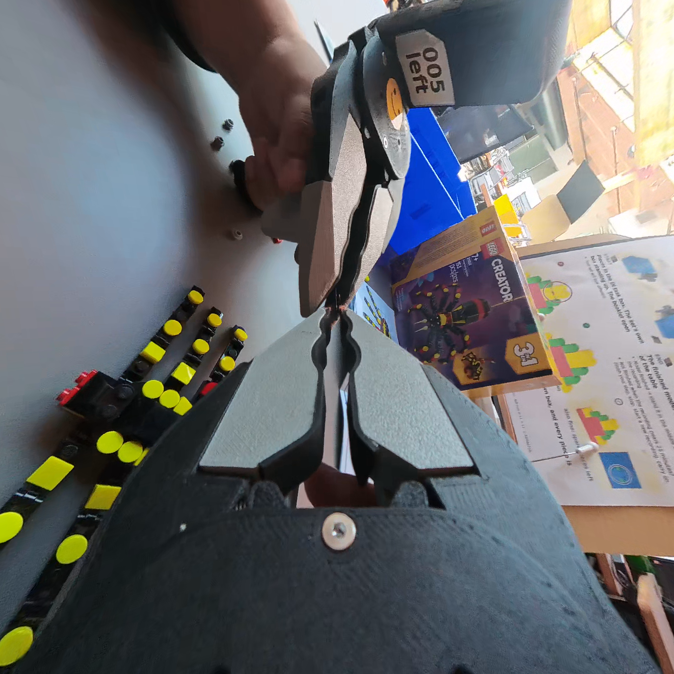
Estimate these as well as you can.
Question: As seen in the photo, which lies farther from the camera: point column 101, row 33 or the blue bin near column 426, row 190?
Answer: The blue bin near column 426, row 190.

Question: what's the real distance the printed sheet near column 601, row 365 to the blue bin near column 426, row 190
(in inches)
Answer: 10.7 inches.

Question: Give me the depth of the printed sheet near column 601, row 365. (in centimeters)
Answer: 30.5 centimeters.

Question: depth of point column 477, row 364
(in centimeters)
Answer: 27.3 centimeters.

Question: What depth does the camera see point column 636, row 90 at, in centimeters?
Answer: 411.5 centimeters.

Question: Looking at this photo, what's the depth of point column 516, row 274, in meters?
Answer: 0.273 meters.

